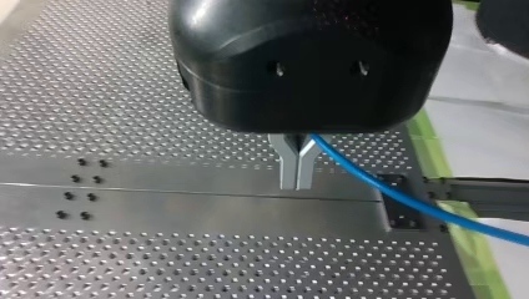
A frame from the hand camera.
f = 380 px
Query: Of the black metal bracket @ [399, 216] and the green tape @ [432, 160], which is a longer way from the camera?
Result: the green tape
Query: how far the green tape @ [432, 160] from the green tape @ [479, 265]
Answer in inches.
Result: 7.6 inches
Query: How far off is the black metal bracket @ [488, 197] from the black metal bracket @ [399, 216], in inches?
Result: 6.8 inches
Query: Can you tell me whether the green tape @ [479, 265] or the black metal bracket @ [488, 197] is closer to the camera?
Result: the green tape
